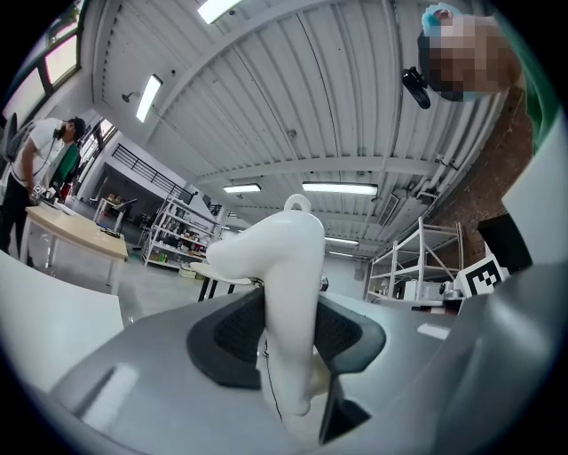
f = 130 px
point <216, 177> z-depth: 3230 millimetres.
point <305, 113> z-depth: 1376 millimetres.
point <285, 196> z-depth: 3572 millimetres.
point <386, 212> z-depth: 2349 millimetres.
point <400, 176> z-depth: 1716 millimetres.
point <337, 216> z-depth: 3497 millimetres.
